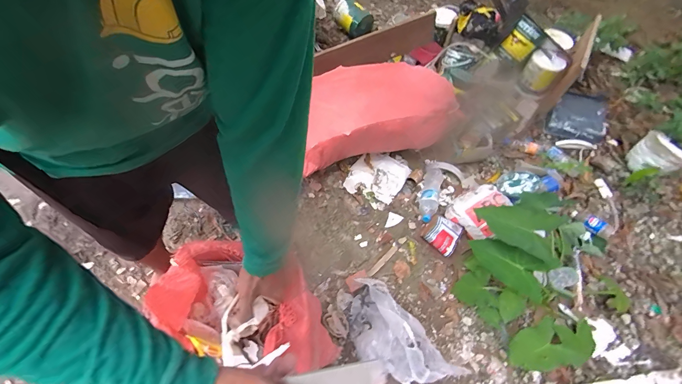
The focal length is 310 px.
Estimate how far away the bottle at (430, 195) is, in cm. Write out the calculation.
Opposite edges: (435, 163), (424, 222)
Actual size ≈ 26.3 cm
Size in pixels = √((435 − 424)² + (222 − 163)²) = 60 px
Depth = focal length × actual size ÷ size in pixels = 310 × 26.3 ÷ 60 = 135.9 cm
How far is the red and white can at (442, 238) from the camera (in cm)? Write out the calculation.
Opposite edges: (424, 227), (457, 244)
Actual size ≈ 15.1 cm
Size in pixels = √((457 − 424)² + (244 − 227)²) = 37 px
Depth = focal length × actual size ÷ size in pixels = 310 × 15.1 ÷ 37 = 126.5 cm
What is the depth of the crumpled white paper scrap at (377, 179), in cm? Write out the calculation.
Opposite edges: (351, 165), (400, 190)
Actual size ≈ 25.3 cm
Size in pixels = √((400 − 351)² + (190 − 165)²) = 55 px
Depth = focal length × actual size ÷ size in pixels = 310 × 25.3 ÷ 55 = 142.6 cm
